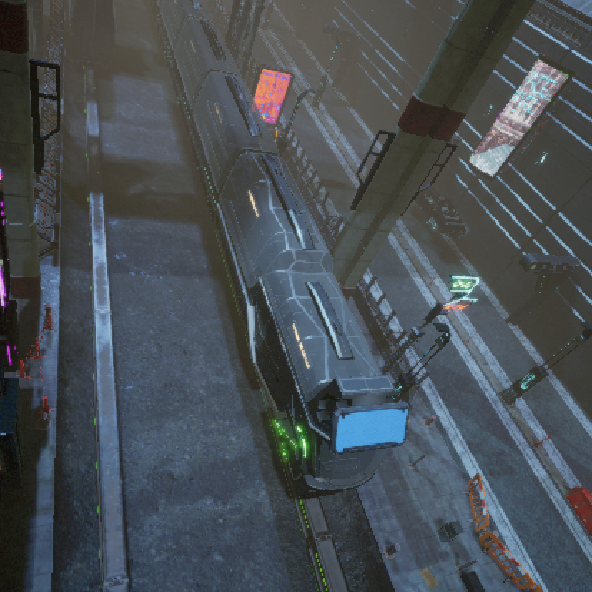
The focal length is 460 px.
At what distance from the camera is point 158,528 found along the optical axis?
46.5 feet

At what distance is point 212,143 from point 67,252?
10.5m

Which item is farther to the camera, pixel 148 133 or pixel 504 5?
pixel 148 133

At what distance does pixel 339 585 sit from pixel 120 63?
38.4 meters

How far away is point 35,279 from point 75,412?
5.18m

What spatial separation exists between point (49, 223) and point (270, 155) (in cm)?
1049

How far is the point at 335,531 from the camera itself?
16114mm

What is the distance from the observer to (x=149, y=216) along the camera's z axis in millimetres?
24627

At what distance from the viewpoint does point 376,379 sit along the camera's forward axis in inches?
549

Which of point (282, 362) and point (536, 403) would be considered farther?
point (536, 403)

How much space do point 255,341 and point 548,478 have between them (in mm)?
14159

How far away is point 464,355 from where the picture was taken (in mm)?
24170

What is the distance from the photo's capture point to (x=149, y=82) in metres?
35.7

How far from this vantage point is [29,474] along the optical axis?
12.9m

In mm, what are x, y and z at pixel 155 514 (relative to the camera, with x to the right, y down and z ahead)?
(-4645, 7156, 14440)

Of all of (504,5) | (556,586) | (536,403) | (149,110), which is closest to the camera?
(504,5)

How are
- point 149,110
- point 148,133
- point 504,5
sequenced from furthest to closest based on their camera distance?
point 149,110 → point 148,133 → point 504,5

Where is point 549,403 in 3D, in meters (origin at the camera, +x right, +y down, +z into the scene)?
(12.75, 5.52, 23.91)

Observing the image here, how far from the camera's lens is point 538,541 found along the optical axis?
58.6 ft

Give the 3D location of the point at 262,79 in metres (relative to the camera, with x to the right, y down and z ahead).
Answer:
(-3.13, -19.10, 41.16)

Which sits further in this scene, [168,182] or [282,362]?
[168,182]

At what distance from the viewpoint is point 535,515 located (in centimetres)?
1868

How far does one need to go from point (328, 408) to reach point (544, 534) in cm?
1149
